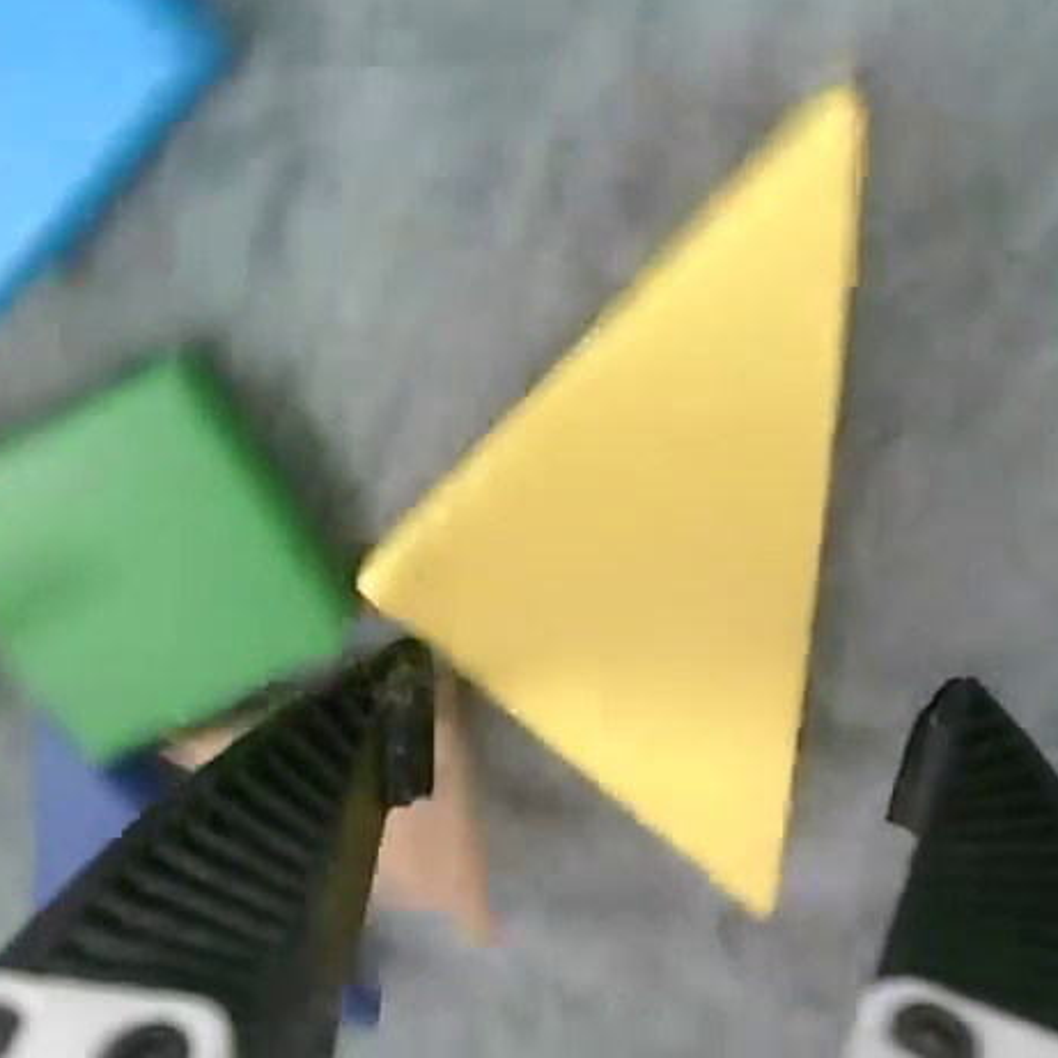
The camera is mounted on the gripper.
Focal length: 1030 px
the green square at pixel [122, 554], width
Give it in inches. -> 1.5 inches
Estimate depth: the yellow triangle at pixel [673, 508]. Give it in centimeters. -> 10.5 centimeters
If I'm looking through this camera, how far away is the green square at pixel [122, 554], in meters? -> 0.109 meters
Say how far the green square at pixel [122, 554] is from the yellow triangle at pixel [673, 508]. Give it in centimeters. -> 5.8 centimeters
